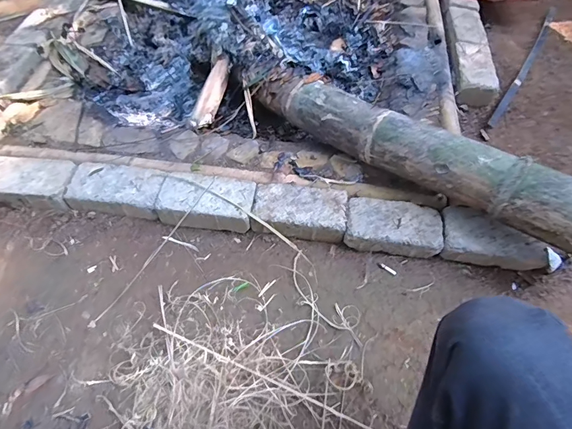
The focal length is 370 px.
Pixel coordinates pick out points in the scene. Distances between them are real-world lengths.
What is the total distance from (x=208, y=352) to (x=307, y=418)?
0.684ft

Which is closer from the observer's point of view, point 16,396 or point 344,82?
point 16,396

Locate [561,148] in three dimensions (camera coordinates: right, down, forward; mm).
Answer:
(756, -180, 1010)

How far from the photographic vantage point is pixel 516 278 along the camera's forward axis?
799mm

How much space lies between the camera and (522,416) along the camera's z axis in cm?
29.4

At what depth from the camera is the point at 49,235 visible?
0.85 m

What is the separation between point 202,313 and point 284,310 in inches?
6.62

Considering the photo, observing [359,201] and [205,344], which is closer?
[205,344]

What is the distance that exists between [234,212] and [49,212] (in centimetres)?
43.5

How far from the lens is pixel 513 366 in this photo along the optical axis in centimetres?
29.9

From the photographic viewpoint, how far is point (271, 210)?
0.83 m

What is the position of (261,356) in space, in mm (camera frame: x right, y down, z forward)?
(-45, 264, 700)

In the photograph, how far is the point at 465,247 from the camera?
2.554 feet

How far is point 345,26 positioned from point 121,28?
75.5 cm

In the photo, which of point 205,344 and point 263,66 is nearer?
point 205,344

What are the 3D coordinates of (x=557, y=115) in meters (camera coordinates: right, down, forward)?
(0.806, -0.293, 1.095)

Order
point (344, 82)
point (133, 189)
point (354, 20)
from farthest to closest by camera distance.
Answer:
point (354, 20), point (344, 82), point (133, 189)

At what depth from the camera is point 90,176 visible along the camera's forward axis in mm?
867

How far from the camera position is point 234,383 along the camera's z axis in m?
0.67

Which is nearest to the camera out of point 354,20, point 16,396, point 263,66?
point 16,396

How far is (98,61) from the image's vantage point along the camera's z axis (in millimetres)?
1154

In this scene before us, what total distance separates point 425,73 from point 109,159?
0.90m

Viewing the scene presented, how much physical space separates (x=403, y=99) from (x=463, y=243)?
46.7 cm
